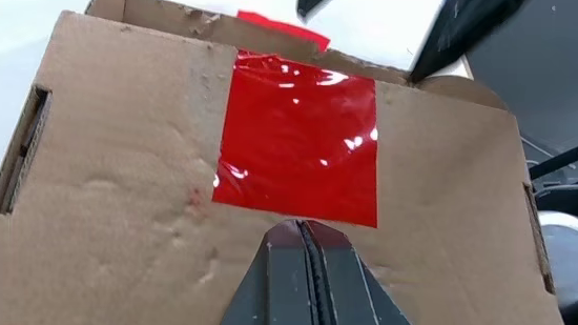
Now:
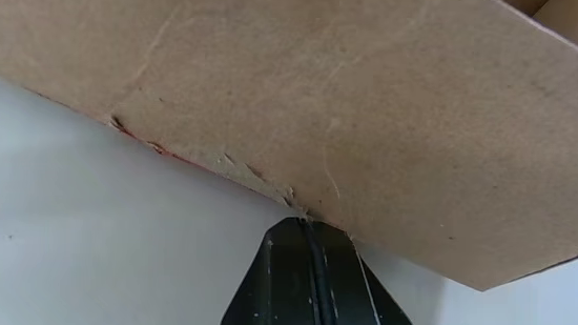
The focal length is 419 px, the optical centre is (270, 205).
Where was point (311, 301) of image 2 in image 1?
on the gripper
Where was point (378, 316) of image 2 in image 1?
on the gripper
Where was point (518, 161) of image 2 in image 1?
out of view
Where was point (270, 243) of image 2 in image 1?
on the gripper
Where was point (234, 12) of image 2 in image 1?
out of view
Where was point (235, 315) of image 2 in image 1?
on the gripper
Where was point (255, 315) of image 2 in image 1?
on the gripper
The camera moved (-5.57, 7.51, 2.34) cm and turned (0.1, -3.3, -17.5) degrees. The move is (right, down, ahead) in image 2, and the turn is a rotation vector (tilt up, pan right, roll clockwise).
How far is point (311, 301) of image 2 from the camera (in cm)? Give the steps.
Match in image 1: it moves with the camera, so can't triangulate
Depth ≈ 6.4 cm
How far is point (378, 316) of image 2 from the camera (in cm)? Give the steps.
Match in image 1: it moves with the camera, so can't triangulate
Depth ≈ 6.4 cm
